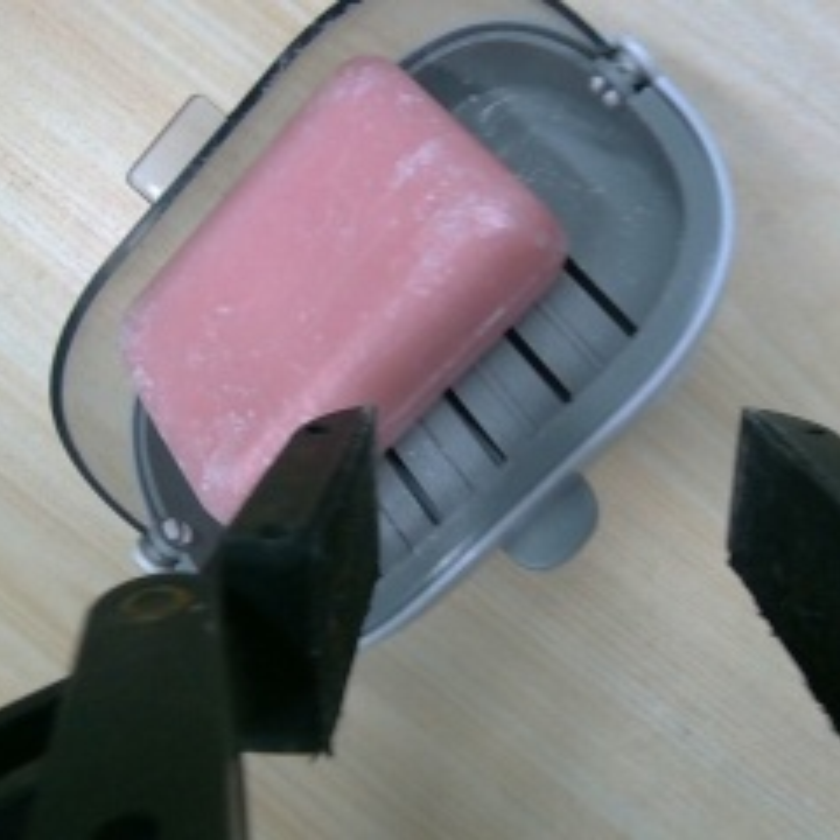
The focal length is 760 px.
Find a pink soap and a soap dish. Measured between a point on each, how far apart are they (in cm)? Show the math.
Pink soap: pixel (365, 260), depth ≈ 14.9 cm
Soap dish: pixel (561, 96), depth ≈ 16.6 cm
Offset across the image ≈ 5.6 cm
Depth offset = 16.6 − 14.9 = 1.7 cm
Distance = √(offset across the image² + depth offset²) = √(5.6² + 1.7²) = 5.9 cm
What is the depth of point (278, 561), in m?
0.07
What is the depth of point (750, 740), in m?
0.20
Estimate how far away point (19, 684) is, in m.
0.21
